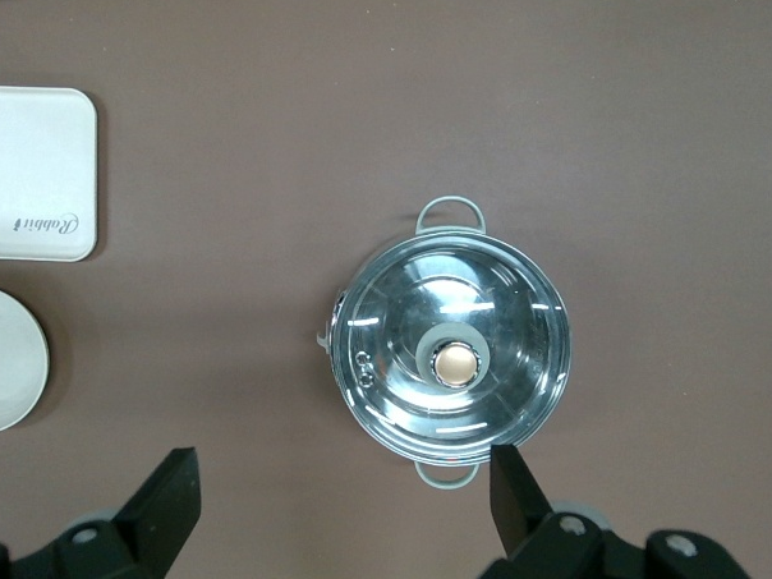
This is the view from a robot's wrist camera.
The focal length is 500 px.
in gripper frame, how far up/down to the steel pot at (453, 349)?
down: 43 mm

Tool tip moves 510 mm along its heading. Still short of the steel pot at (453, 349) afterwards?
nope

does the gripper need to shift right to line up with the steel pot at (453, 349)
yep

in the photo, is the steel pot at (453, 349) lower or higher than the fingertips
higher

